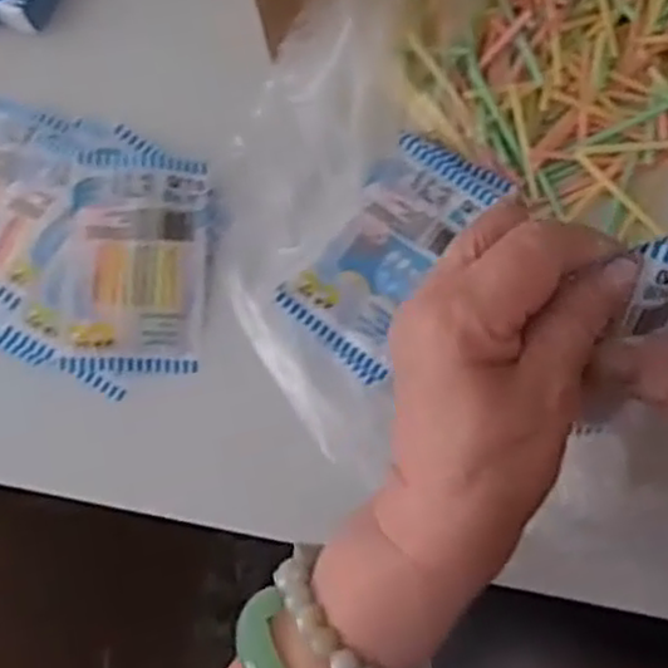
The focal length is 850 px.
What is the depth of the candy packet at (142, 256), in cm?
41.0
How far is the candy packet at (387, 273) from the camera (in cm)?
40.7
